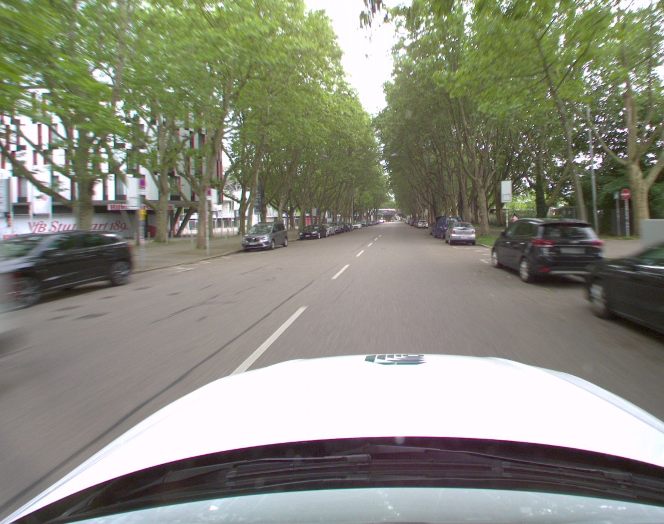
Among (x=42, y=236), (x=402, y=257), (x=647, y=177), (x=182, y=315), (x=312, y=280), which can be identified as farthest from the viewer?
(x=647, y=177)

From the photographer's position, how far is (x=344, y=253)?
685 inches

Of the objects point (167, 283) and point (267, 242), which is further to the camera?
point (267, 242)

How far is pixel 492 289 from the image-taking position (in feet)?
24.8

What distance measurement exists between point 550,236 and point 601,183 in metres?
21.3

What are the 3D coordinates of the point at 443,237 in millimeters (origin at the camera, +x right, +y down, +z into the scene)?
(9276, -1908, 28622)

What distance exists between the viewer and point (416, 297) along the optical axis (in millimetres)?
7004

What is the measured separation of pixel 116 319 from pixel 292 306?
2.82 metres

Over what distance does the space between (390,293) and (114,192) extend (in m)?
47.5

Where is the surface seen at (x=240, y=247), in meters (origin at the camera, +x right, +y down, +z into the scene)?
(-5.88, -1.05, 25.65)

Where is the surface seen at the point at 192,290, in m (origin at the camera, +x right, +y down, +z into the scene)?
(-3.19, 0.62, 9.39)

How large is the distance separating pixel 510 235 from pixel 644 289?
19.7ft

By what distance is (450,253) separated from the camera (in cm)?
1587

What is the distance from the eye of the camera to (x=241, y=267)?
46.4 feet

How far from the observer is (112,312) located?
24.8 ft

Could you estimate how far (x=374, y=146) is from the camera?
50.7m

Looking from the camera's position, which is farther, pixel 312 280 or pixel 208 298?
pixel 312 280

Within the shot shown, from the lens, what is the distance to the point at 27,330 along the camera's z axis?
4271mm

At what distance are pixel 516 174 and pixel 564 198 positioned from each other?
14977mm

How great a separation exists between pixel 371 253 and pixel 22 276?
13.8 m

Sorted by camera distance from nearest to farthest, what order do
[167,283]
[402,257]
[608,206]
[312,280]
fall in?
[312,280], [167,283], [402,257], [608,206]

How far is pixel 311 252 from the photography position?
19.1m

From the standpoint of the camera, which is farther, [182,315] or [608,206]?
[608,206]
